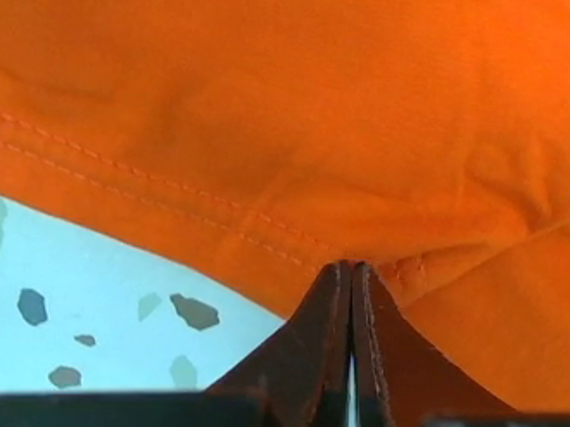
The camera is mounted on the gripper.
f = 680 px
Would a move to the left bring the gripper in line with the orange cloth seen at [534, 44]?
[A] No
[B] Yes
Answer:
A
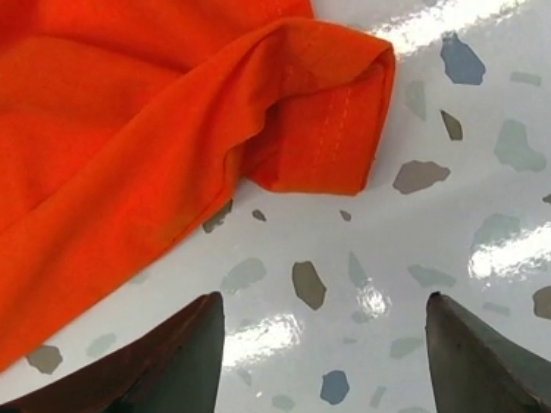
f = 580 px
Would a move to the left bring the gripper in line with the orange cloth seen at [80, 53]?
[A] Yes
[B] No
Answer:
A
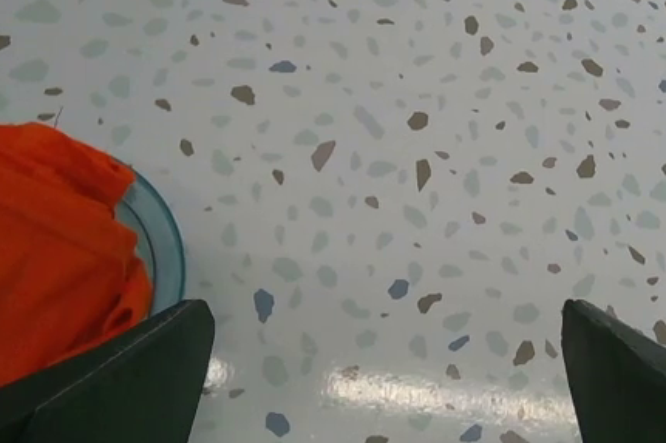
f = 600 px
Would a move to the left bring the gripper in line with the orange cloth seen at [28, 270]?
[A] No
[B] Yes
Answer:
B
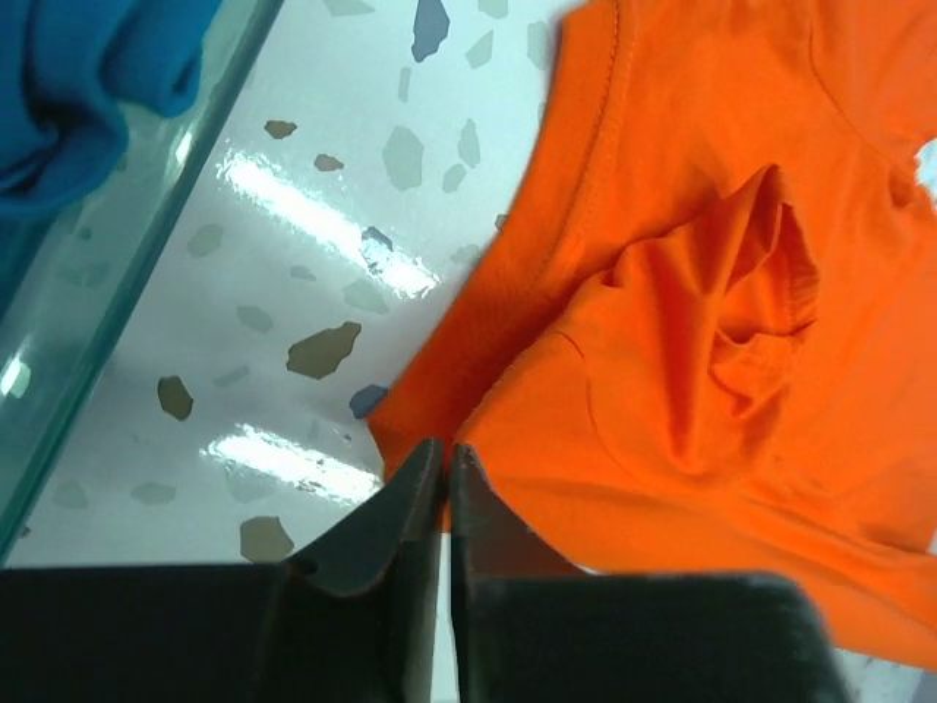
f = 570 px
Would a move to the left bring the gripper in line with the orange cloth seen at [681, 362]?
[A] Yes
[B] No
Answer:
B
